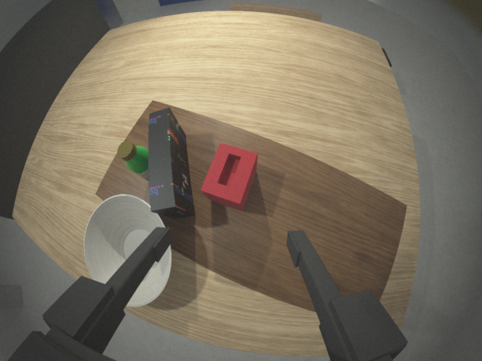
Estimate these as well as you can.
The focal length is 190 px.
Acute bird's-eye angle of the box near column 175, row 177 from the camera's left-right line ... 78°
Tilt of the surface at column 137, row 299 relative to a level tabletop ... 52°
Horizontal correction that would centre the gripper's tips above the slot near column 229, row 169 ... 101 millimetres
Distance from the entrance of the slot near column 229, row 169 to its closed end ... 15 millimetres
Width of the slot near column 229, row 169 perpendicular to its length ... 20 millimetres
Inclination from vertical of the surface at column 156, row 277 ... 39°
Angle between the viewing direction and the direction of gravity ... 17°
